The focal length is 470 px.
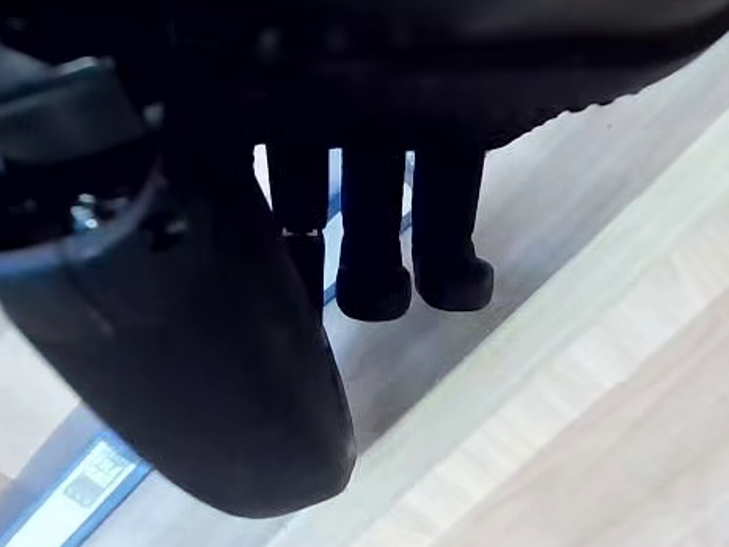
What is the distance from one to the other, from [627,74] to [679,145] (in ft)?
0.198

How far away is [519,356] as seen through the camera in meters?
0.118

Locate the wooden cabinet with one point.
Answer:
(651,412)

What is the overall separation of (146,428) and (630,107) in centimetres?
14.2

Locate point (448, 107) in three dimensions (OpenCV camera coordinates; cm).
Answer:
(1.1, -2.1, 6.0)

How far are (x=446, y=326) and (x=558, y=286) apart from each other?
3.0 cm

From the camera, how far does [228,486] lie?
7.3 cm

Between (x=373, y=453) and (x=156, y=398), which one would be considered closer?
(x=156, y=398)

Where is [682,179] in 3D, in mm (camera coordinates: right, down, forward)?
(70, -21, 108)

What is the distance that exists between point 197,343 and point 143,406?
0.039 feet

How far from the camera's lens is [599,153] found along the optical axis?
0.432ft

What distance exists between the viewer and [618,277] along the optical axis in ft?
0.371

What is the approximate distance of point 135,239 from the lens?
4.7cm

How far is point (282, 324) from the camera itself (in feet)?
0.208

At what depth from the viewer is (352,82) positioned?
0.176 ft

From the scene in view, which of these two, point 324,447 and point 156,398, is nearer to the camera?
point 156,398

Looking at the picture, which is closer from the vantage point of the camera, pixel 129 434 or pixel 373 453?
pixel 129 434

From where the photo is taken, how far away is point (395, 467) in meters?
0.127
